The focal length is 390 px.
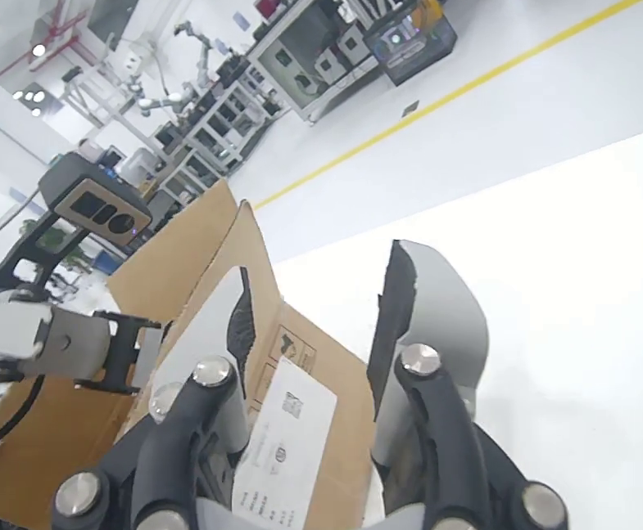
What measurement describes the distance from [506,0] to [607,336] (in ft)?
9.778

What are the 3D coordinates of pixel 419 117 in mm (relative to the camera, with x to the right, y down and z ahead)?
(564, -869, 2317)

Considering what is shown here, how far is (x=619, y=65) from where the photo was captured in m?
1.382

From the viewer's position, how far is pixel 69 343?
229 mm

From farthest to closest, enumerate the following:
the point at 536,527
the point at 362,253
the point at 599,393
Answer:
the point at 362,253
the point at 599,393
the point at 536,527

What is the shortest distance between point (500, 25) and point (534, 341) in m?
2.652

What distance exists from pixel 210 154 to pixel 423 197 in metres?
4.200

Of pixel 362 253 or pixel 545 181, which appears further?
pixel 362 253

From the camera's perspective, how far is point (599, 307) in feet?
0.985

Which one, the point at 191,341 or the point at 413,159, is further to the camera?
the point at 413,159

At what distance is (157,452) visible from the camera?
0.064 meters

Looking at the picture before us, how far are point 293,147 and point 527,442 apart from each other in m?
3.916

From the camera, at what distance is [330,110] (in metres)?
3.806

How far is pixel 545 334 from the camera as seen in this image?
319 mm

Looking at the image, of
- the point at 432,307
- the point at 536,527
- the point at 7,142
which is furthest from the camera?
the point at 7,142

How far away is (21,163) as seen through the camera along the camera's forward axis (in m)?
5.399

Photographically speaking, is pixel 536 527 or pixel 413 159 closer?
pixel 536 527

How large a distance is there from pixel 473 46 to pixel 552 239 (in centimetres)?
253.9

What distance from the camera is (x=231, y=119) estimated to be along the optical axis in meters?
5.462

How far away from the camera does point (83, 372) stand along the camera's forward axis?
0.766ft

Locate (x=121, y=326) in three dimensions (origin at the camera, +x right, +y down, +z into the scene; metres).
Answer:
(-0.130, 0.040, 0.249)

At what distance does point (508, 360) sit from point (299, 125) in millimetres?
4362

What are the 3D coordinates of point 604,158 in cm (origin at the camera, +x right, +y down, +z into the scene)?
(28.8, -11.0, 39.3)
